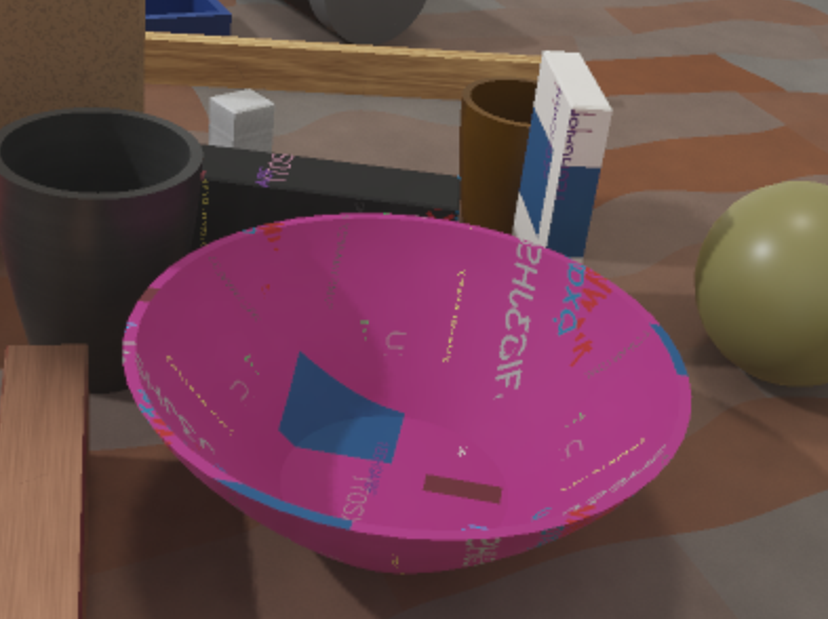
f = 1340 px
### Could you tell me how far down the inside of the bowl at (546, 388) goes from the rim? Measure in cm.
5 centimetres

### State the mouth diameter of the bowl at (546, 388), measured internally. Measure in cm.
14 centimetres

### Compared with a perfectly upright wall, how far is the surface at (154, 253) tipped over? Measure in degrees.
7°

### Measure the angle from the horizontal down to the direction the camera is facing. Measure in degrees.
32°

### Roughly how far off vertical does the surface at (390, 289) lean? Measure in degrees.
39°

